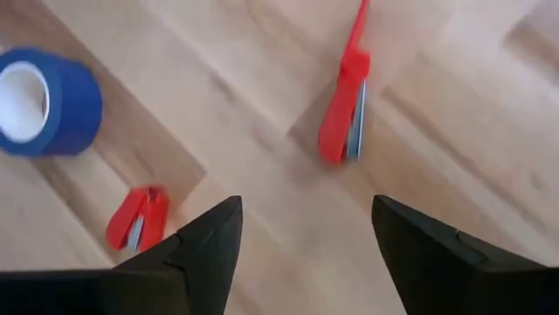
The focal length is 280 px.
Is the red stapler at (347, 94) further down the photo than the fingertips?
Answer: no
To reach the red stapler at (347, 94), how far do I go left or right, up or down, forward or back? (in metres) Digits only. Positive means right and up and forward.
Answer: [0.018, 0.037, 0.034]
